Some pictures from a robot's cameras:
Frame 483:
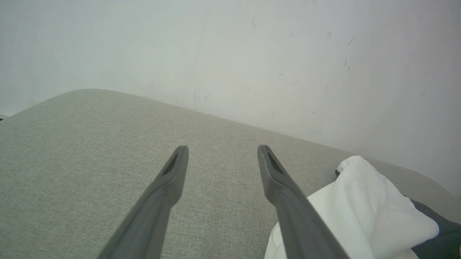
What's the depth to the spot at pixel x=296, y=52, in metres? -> 0.491 m
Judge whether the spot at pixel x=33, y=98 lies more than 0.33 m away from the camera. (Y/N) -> Y
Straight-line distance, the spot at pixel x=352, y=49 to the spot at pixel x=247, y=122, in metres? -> 0.370 m
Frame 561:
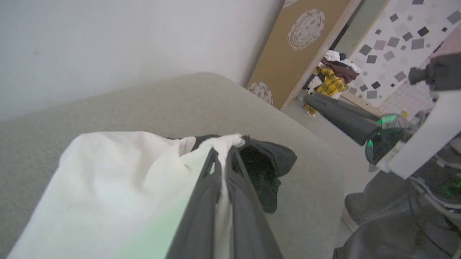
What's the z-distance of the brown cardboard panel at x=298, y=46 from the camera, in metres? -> 0.822 m
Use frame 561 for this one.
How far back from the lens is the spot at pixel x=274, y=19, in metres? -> 0.863 m
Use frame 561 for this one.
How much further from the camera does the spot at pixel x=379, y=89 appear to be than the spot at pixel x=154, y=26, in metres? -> 1.378 m
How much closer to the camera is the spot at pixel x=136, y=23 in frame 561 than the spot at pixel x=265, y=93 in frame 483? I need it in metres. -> 0.140 m
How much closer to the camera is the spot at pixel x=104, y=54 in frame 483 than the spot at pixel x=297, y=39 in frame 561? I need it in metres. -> 0.279 m
